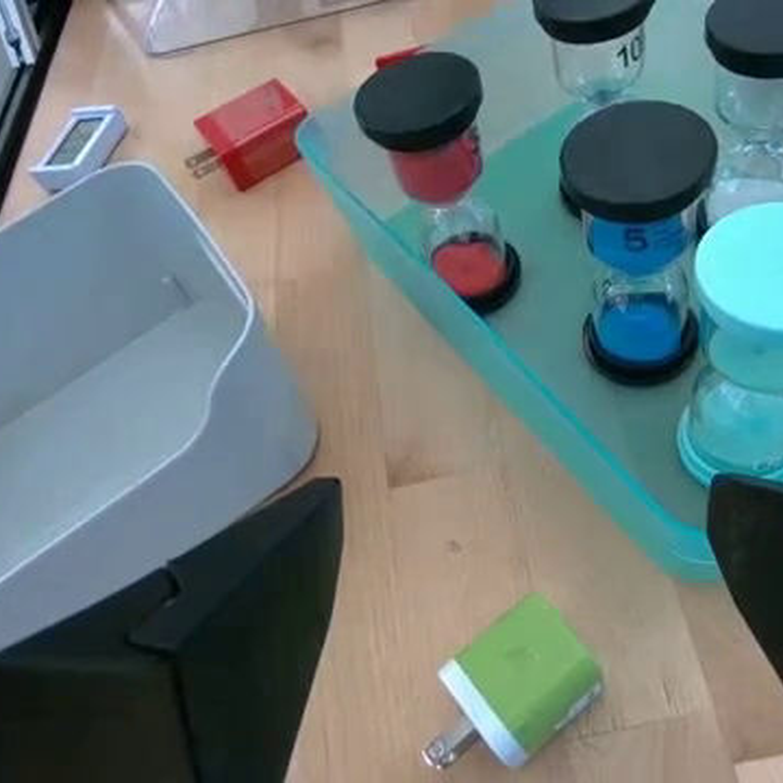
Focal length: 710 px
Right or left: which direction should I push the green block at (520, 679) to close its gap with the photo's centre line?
left
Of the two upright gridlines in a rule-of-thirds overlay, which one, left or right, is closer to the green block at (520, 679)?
right
